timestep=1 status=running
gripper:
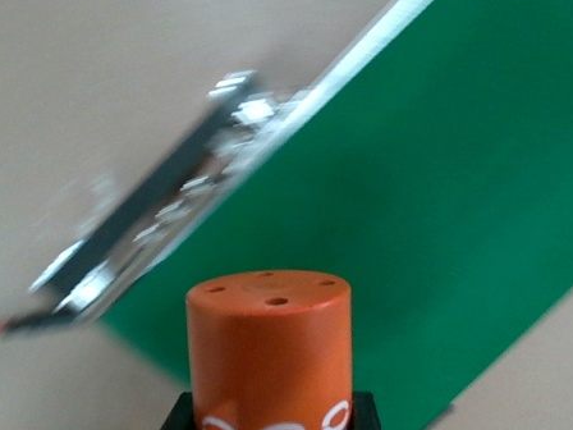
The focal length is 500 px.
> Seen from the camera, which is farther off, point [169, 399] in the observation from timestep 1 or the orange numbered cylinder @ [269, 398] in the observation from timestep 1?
point [169, 399] in the observation from timestep 1
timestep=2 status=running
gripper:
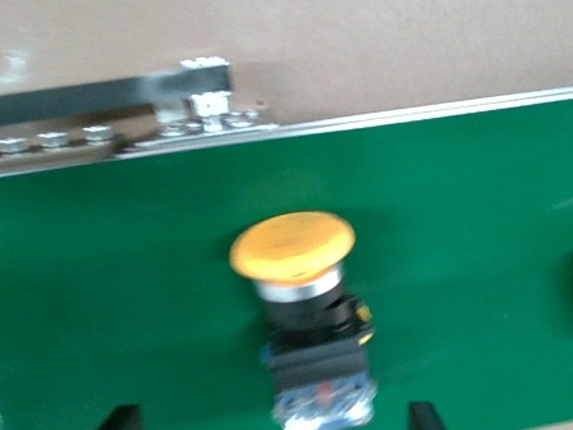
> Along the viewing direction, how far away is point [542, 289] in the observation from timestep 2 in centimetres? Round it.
20
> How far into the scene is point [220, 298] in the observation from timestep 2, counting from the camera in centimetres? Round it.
19
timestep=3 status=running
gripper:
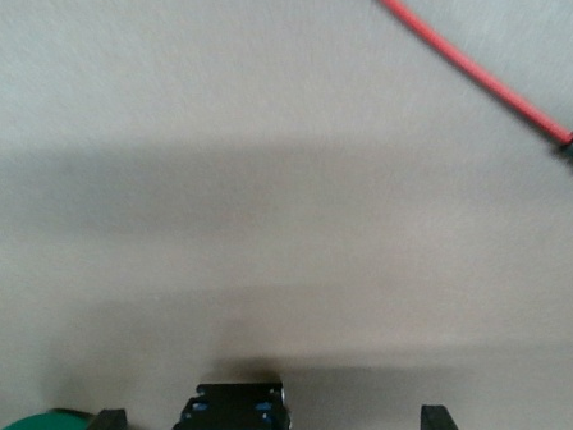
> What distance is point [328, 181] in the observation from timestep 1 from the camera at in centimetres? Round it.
20
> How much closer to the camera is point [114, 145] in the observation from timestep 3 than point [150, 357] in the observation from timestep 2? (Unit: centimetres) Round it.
3
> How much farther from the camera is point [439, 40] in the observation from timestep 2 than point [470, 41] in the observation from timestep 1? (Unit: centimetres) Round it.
4
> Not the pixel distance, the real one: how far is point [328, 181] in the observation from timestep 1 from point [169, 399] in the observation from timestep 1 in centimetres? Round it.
18
